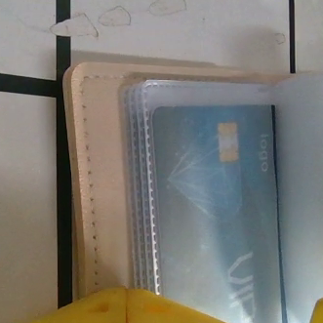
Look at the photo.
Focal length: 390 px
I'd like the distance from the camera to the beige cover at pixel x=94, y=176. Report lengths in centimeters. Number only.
9.0

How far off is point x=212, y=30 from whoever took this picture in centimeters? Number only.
12.6

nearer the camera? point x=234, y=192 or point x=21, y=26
point x=21, y=26

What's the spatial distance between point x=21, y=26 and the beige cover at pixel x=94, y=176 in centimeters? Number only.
3.7

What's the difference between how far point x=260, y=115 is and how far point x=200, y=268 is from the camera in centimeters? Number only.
2.0

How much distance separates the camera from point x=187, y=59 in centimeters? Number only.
11.8

